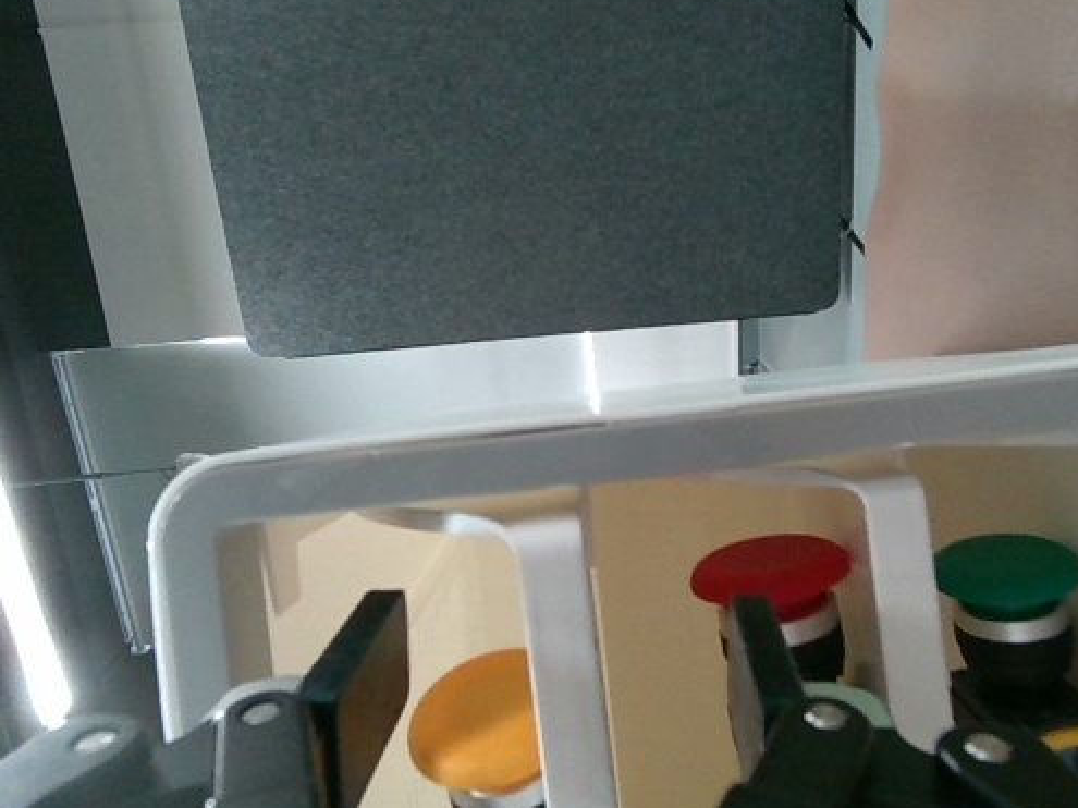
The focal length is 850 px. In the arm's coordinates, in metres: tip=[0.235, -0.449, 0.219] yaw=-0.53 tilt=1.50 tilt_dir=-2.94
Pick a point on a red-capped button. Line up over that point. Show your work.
Red-capped button: at (787, 567)
Where the gripper would land: (881, 625)
Error right in the image ≈ -0.024 m
Error up in the image ≈ -0.019 m, after correcting for the viewing angle (in raw pixels, the point is above the landing spot)
Image right, in the arm's axes = (cos(yaw), sin(yaw)) = (cos(-0.53), sin(-0.53)) = (0.863, -0.506)
Image up, in the arm's axes = (-sin(yaw), cos(yaw)) = (0.506, 0.863)
Move = error right × image right + error up × image up = -0.024 × (0.863, -0.506) + (-0.019) × (0.506, 0.863) = (-0.030, -0.004) m
Goal = tip + move = (0.235, -0.449) + (-0.030, -0.004) = (0.205, -0.453) m
Distance to move = √((-0.030)² + (-0.004)²) = 0.030 m
Lined up before the move (within 0.02 m)? 0.030 ≥ 0.02, so no
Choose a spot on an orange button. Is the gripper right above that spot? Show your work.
Orange button: at (471, 737)
Where the gripper would land: (881, 625)
Error right in the image ≈ 0.007 m, after correcting for the viewing angle (in raw pixels, the point is left of the landing spot)
Error up in the image ≈ -0.016 m
Image right, in the arm's axes = (cos(yaw), sin(yaw)) = (cos(-0.53), sin(-0.53)) = (0.863, -0.506)
Image up, in the arm's axes = (-sin(yaw), cos(yaw)) = (0.506, 0.863)
Move = error right × image right + error up × image up = 0.007 × (0.863, -0.506) + (-0.016) × (0.506, 0.863) = (-0.002, -0.017) m
Goal = tip + move = (0.235, -0.449) + (-0.002, -0.017) = (0.233, -0.466) m
Distance to move = √((-0.002)² + (-0.017)²) = 0.017 m
Lined up (within 0.02 m)? 0.017 < 0.02, so yes
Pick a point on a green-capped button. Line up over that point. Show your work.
Green-capped button: at (1005, 573)
Where the gripper would land: (881, 625)
Error right in the image ≈ -0.029 m, after correcting for the viewing angle (in raw pixels, the point is right of the landing spot)
Error up in the image ≈ -0.044 m, after correcting for the viewing angle (in raw pixels, the point is above the landing spot)
Image right, in the arm's axes = (cos(yaw), sin(yaw)) = (cos(-0.53), sin(-0.53)) = (0.863, -0.506)
Image up, in the arm's axes = (-sin(yaw), cos(yaw)) = (0.506, 0.863)
Move = error right × image right + error up × image up = -0.029 × (0.863, -0.506) + (-0.044) × (0.506, 0.863) = (-0.047, -0.023) m
Goal = tip + move = (0.235, -0.449) + (-0.047, -0.023) = (0.188, -0.472) m
Distance to move = √((-0.047)² + (-0.023)²) = 0.052 m
Lined up before the move (within 0.02 m)? 0.052 ≥ 0.02, so no
